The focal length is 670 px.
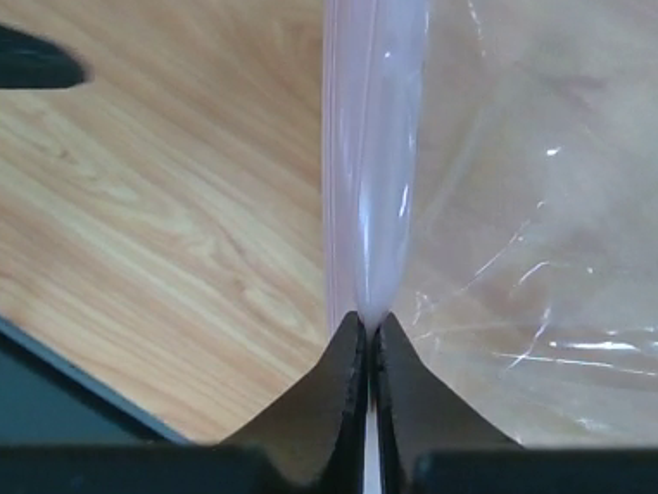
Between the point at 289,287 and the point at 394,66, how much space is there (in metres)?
0.092

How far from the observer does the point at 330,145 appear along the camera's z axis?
0.242 m

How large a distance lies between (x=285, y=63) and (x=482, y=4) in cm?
7.2

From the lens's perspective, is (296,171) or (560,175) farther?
(296,171)

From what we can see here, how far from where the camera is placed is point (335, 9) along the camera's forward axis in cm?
23.0

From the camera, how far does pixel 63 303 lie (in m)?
0.289

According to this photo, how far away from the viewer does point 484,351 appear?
0.808 feet

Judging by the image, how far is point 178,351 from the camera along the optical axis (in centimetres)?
28.0

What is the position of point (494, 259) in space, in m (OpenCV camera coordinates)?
(0.060, 0.005, 0.237)

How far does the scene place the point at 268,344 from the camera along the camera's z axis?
0.882ft

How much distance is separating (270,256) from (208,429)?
83 millimetres

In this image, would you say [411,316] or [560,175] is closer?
[560,175]

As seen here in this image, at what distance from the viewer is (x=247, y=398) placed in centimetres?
27.7

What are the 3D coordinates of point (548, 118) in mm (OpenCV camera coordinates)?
(74, -44, 221)

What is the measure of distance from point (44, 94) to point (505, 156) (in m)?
0.179

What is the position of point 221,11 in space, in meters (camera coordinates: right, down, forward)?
(-0.038, -0.085, 0.242)

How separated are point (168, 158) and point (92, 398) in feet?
0.370

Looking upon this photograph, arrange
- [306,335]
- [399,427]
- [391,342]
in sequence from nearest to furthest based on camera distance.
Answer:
[399,427] < [391,342] < [306,335]

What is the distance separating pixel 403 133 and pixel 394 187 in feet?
0.063

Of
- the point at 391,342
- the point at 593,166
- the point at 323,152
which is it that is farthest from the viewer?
the point at 323,152

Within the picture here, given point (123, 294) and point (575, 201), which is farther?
point (123, 294)

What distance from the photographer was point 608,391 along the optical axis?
0.237 metres

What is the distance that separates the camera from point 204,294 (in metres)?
0.271
